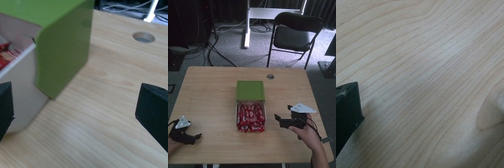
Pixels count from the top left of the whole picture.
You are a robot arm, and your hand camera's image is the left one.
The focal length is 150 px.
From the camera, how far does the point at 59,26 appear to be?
0.580 feet

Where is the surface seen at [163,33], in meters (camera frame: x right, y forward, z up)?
(0.190, 0.404, 0.122)

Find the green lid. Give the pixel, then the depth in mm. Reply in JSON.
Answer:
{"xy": [65, 45], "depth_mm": 208}

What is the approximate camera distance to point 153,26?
1.406 ft

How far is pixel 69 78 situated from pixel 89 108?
0.210 ft

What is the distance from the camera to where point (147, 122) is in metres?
0.09

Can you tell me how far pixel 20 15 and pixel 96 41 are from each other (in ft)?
0.73

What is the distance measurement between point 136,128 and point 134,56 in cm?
16.6

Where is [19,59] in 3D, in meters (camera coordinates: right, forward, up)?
(-0.065, 0.146, 0.025)

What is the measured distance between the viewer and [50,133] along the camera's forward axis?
208 mm

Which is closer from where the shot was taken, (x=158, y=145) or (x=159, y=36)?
(x=158, y=145)

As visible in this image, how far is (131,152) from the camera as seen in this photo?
0.20 meters

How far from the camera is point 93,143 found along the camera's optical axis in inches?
8.07

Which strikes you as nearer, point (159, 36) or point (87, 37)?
point (87, 37)

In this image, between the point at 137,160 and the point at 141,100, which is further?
the point at 137,160

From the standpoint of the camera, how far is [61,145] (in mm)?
199

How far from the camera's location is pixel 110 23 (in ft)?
1.42

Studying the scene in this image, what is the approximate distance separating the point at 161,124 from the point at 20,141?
178 mm
